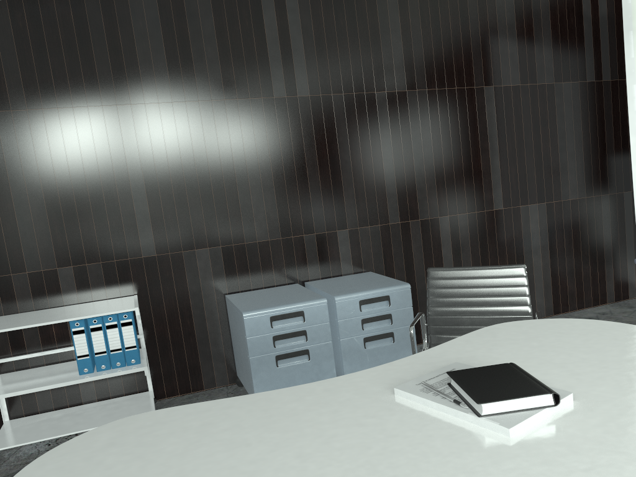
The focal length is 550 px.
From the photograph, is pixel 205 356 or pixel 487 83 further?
pixel 487 83

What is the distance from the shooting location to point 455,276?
265cm

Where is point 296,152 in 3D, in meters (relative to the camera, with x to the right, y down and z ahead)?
(-0.14, -0.54, 3.49)

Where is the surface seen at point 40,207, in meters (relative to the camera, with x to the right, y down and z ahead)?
(-1.53, -0.17, 3.03)

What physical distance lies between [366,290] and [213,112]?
4.59ft

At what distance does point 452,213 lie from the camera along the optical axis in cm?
389

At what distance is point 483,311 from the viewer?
2.59m

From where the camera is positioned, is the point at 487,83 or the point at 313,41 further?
the point at 487,83

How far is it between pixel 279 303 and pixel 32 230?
142 cm

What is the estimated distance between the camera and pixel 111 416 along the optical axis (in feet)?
9.80

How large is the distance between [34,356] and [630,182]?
14.5 feet

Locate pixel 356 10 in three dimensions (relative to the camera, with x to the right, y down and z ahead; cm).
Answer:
(25, -148, 359)

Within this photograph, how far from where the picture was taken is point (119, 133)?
3144mm

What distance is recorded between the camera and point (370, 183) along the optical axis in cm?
367

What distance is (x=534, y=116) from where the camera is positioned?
4.06 meters

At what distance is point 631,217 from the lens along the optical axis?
14.5ft

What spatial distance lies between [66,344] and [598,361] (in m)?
2.81

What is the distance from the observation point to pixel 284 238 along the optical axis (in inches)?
138

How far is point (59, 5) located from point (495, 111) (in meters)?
2.87

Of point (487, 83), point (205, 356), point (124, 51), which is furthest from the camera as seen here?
point (487, 83)

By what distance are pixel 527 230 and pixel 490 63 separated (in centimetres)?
125

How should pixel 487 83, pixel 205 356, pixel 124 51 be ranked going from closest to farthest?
pixel 124 51 → pixel 205 356 → pixel 487 83

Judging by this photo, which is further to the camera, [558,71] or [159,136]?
[558,71]
